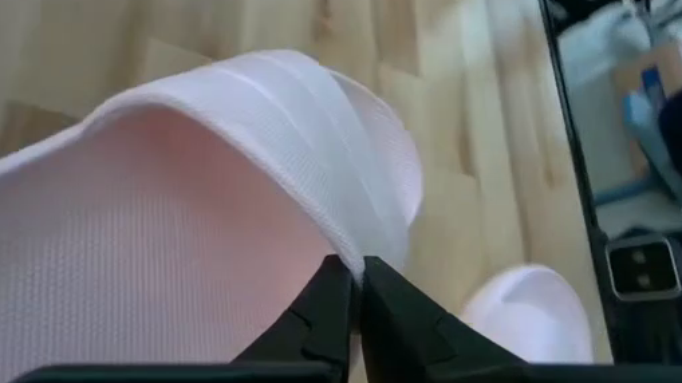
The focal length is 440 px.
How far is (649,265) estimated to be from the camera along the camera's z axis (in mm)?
337

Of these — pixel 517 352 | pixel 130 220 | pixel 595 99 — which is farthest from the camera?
pixel 595 99

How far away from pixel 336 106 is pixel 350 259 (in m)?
0.068

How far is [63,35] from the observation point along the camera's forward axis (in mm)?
180

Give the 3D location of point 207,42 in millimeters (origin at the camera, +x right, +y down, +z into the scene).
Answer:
(-69, -76, 220)

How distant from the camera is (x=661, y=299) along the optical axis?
12.80 inches

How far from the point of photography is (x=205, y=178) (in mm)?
140

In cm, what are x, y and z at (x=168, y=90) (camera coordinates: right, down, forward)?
(-4.4, -2.6, 10.9)

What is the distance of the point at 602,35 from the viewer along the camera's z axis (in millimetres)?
3350

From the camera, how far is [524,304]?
0.276m

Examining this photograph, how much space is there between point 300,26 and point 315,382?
25.6 centimetres

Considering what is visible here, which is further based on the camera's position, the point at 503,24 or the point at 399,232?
the point at 503,24

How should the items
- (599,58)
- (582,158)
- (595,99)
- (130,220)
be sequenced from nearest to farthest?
(130,220), (582,158), (595,99), (599,58)

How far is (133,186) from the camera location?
136mm

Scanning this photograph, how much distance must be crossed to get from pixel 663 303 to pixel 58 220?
0.387 metres

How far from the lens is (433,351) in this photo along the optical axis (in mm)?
62

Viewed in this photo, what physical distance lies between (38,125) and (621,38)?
4260 mm

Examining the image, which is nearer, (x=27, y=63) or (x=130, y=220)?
(x=130, y=220)

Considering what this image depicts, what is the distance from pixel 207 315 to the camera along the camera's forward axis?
0.141 metres

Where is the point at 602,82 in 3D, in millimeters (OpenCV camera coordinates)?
(1789, -748, 3061)

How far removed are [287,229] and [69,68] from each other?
0.395 feet

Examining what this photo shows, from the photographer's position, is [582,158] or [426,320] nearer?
[426,320]

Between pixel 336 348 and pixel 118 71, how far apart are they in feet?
0.582
